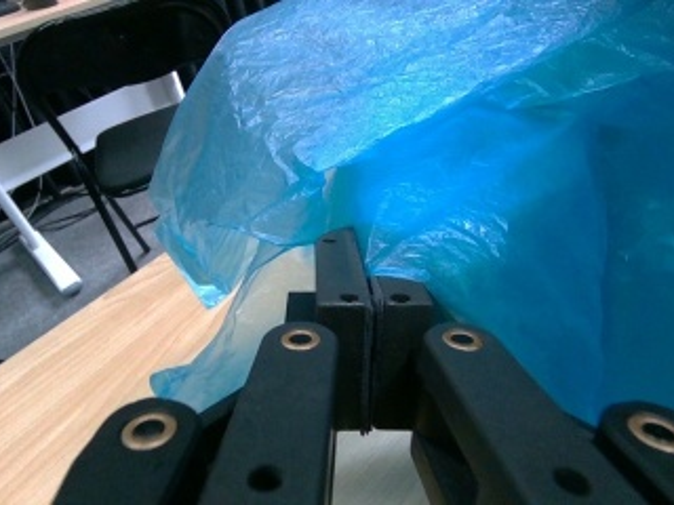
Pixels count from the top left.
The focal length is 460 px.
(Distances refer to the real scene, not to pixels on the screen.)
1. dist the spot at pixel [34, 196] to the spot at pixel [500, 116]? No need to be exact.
83 inches
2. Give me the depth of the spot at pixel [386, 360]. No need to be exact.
3 inches
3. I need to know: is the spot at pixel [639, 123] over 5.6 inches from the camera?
nope
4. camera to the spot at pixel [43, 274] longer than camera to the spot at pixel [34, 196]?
nope
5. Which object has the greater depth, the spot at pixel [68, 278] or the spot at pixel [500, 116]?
the spot at pixel [68, 278]
